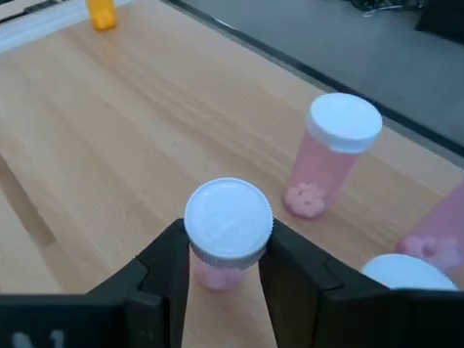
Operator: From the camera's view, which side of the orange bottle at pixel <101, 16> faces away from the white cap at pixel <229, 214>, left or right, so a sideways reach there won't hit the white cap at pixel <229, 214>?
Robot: left
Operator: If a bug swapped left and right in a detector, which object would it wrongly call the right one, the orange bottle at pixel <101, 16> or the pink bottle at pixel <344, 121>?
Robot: the orange bottle
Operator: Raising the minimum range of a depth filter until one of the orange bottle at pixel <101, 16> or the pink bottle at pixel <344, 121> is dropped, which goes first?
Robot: the pink bottle
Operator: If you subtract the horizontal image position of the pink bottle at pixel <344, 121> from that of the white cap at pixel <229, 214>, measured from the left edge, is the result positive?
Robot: no
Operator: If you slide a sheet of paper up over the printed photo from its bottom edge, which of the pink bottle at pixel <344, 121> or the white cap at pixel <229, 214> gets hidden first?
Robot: the white cap
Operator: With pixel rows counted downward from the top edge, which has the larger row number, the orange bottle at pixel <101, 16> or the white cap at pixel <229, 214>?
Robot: the white cap
